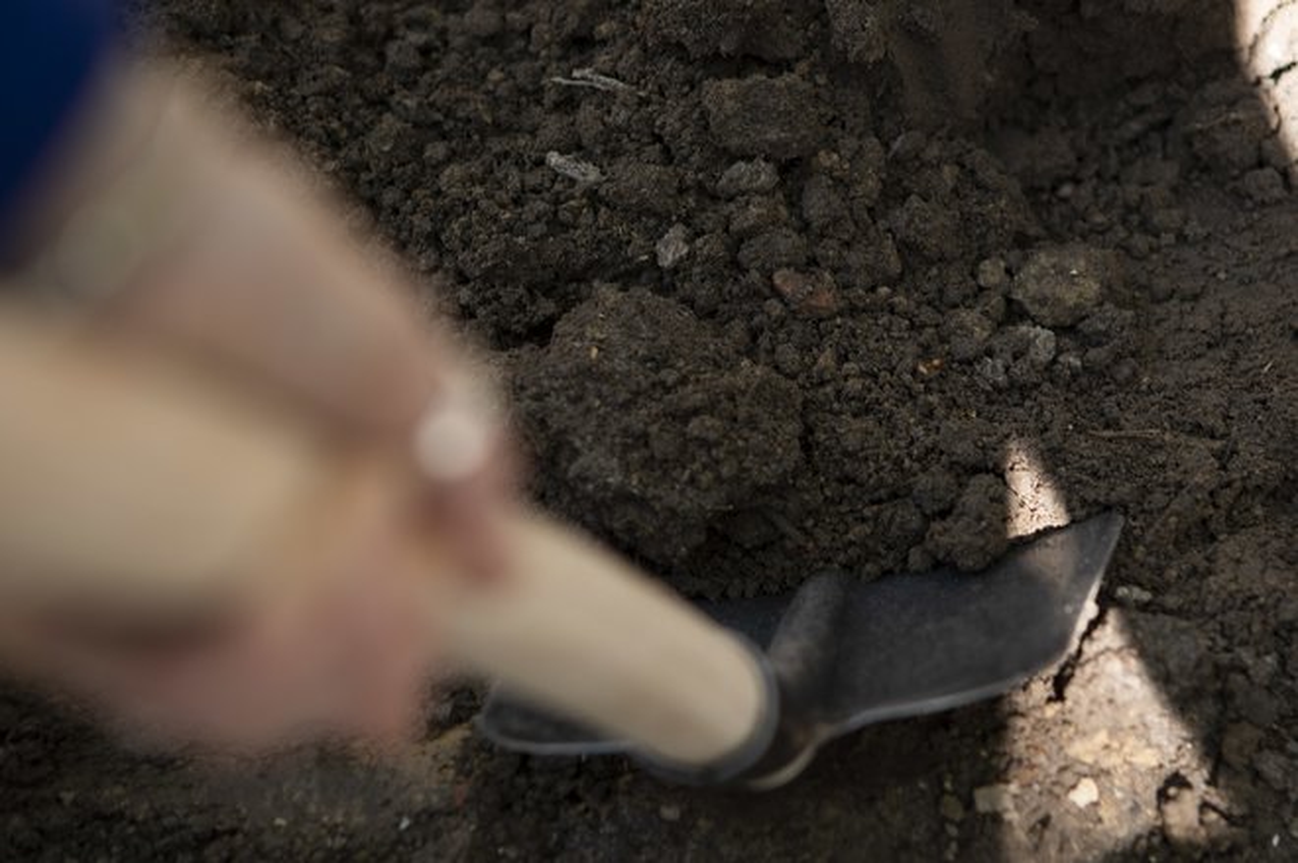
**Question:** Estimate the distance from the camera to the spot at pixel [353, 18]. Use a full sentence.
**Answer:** The depth of the spot at pixel [353, 18] is 0.562 m.

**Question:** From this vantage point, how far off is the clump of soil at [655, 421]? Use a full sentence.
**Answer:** From the viewpoint of this photo, the clump of soil at [655, 421] is 0.465 m away.

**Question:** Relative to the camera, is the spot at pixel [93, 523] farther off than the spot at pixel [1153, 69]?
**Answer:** No.

